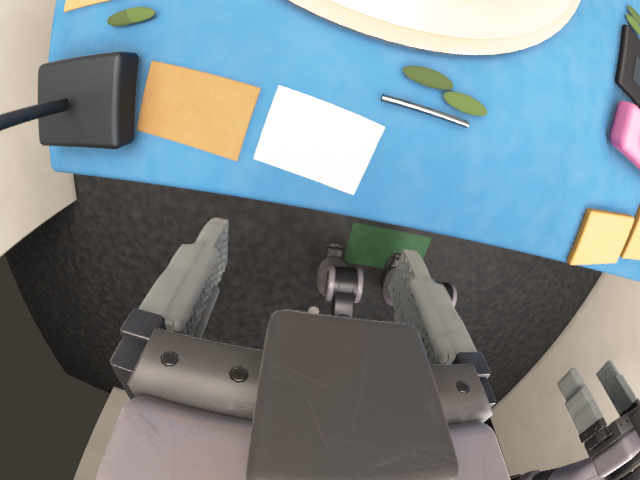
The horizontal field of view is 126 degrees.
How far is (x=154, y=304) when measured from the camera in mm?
85

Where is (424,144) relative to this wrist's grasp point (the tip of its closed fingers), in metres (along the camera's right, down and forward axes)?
(0.139, -0.133, 0.189)

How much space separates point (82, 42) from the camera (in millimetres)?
254

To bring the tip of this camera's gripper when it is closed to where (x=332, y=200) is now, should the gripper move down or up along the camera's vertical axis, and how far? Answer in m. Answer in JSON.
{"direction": "up", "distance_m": 0.062}

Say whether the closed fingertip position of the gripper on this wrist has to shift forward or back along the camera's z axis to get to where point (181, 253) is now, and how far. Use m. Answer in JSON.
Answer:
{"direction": "back", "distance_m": 0.046}

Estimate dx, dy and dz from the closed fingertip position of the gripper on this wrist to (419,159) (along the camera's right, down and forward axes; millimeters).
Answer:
(134, -115, 199)

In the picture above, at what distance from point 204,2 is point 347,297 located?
0.760 metres

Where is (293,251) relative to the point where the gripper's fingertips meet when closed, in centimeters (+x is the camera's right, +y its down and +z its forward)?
(-11.3, 4.2, 111.7)

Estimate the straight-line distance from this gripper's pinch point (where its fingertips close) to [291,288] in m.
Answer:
1.247

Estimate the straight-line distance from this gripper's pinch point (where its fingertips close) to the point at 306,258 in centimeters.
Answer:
113.8

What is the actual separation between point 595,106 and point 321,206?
500mm

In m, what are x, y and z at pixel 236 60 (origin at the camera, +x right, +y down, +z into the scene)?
(-0.101, -0.217, 0.295)

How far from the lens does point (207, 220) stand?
1.199 metres

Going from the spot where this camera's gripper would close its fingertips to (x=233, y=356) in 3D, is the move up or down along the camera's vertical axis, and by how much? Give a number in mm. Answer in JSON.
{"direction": "down", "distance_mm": 20}

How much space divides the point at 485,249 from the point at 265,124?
1296mm

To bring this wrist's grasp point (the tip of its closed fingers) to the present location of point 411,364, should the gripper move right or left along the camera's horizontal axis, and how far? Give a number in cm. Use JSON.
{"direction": "right", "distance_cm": 2.0}

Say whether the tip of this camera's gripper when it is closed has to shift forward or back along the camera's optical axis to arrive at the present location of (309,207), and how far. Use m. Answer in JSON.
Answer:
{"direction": "forward", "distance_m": 0.239}

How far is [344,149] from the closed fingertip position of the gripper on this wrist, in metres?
0.231

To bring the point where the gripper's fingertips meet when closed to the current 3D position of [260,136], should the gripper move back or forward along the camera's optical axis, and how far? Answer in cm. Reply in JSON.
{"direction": "forward", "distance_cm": 18.6}

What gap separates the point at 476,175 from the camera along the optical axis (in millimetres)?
365
